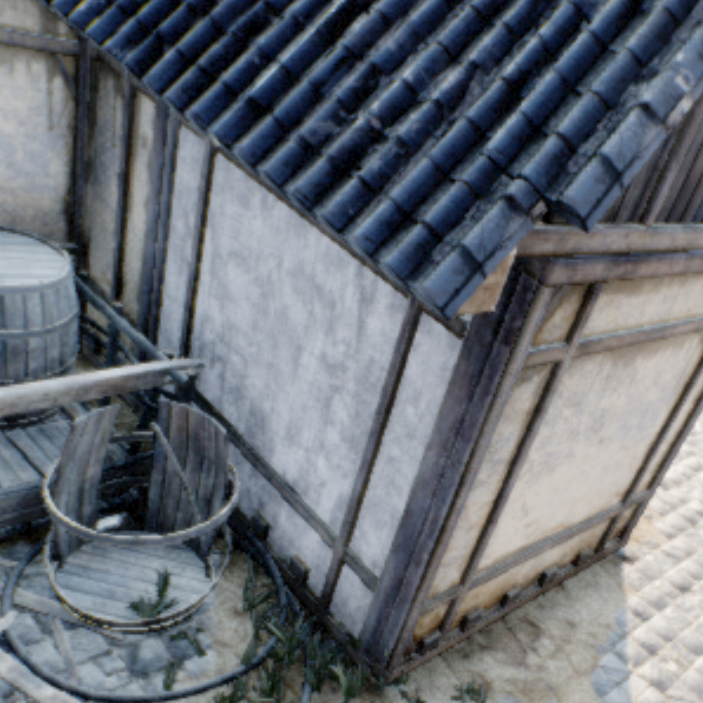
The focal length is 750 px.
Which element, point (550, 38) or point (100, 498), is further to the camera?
point (100, 498)

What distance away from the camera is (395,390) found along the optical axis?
418 centimetres

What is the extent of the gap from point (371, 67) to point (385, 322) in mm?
1379

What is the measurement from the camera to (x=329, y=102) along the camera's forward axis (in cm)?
320

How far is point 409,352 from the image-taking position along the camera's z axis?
4.08 metres

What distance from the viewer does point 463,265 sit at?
2.57 m

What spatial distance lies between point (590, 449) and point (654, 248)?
1549 millimetres

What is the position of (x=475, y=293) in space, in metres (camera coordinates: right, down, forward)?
(0.45, -0.19, 2.66)

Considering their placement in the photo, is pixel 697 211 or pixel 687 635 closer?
pixel 697 211

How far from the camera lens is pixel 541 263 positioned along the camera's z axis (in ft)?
11.0

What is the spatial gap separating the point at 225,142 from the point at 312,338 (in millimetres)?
1553

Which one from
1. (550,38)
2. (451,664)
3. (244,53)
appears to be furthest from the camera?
(451,664)

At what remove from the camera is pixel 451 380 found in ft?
12.5

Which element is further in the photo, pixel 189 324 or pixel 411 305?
pixel 189 324

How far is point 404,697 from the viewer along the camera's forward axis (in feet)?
14.9

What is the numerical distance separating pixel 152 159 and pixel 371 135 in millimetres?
3080

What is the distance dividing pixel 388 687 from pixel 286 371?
7.00ft

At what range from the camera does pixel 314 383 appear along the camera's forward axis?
4777 millimetres

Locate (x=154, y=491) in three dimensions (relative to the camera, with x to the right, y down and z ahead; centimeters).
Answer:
(-127, 98, 537)

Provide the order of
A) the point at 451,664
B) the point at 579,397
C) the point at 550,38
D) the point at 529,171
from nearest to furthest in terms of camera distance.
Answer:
the point at 529,171
the point at 550,38
the point at 579,397
the point at 451,664

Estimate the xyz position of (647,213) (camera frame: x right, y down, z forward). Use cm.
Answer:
(147, -68, 365)

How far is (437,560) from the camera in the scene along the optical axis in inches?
164

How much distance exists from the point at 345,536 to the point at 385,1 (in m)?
2.89
